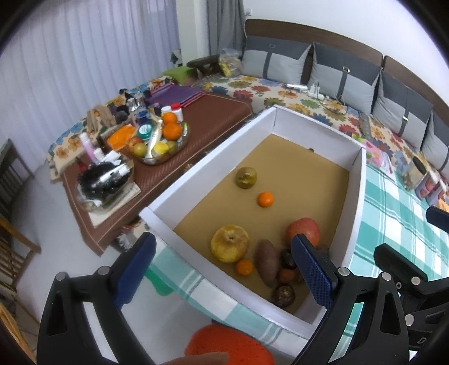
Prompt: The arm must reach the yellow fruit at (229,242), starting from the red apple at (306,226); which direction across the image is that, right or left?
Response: left

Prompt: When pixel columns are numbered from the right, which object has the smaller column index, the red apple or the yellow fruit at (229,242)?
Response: the red apple

